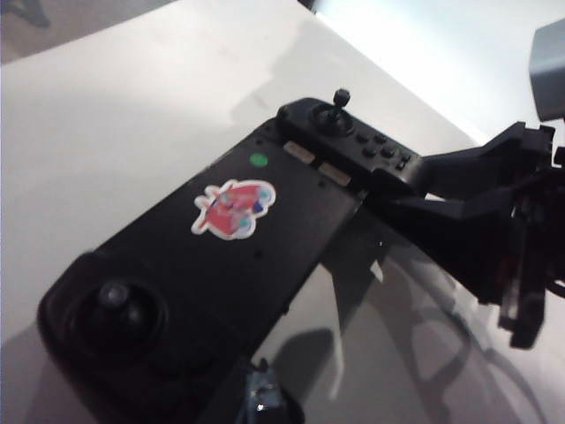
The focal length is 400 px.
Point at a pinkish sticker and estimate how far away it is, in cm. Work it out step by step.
Location: (232, 207)
Opposite edges: (199, 208), (267, 211)
Span in pixels = √((267 - 199)² + (211 - 208)²) = 68 px
True span ≈ 3.6 cm
Distance from the camera = focal length · true span / span in pixels = 400 · 3.6 / 68 = 21.2 cm
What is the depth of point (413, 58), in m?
1.242
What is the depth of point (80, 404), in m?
0.165
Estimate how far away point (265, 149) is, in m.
0.250
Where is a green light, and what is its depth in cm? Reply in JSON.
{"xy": [258, 159], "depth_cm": 24.3}
